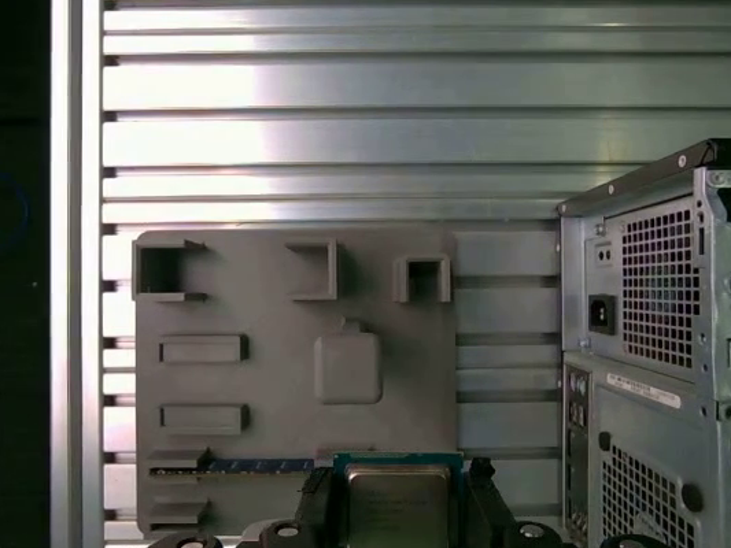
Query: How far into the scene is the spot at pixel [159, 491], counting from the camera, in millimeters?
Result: Approx. 368 millimeters
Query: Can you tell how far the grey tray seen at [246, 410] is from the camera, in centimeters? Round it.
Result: Approx. 37 centimeters
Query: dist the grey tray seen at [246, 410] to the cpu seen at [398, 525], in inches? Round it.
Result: Approx. 9 inches
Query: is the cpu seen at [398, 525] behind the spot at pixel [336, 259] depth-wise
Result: No
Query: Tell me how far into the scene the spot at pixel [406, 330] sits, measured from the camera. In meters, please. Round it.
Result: Approx. 0.37 meters
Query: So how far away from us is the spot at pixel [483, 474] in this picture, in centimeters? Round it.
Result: Approx. 15 centimeters
